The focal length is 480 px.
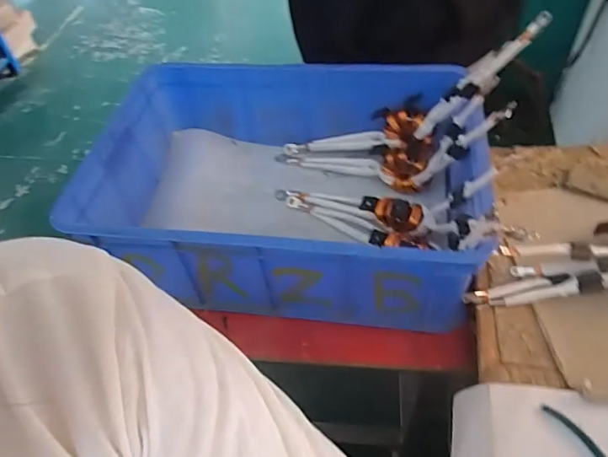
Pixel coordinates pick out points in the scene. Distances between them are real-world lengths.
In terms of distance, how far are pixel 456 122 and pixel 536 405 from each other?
1.468 feet

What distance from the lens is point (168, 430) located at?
192 millimetres

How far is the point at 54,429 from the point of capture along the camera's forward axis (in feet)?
0.574

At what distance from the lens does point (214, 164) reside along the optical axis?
1000 millimetres

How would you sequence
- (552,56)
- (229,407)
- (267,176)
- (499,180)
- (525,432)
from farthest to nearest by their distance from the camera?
(552,56) > (267,176) > (499,180) > (525,432) > (229,407)

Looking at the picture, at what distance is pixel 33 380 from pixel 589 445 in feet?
1.935

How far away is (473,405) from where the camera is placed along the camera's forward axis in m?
0.596

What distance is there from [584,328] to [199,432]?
652mm

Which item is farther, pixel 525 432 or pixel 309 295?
pixel 309 295

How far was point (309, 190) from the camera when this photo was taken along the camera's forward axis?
0.923m

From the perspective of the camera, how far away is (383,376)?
87.9cm

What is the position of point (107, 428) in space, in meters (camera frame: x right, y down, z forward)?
(-0.074, 0.076, 0.180)

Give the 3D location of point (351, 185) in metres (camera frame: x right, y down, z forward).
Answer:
(0.095, -0.085, 0.954)

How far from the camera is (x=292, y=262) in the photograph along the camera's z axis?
67.1 cm

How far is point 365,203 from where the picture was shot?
808 millimetres

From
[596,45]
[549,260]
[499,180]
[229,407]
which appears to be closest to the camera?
[229,407]

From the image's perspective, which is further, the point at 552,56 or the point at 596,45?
the point at 552,56

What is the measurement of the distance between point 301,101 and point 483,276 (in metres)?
0.479

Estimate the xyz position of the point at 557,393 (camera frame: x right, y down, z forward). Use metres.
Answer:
(0.311, 0.202, 0.586)

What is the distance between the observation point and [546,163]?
2.870ft

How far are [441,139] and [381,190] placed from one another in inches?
5.95

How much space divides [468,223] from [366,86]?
36.8cm

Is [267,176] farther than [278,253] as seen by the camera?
Yes
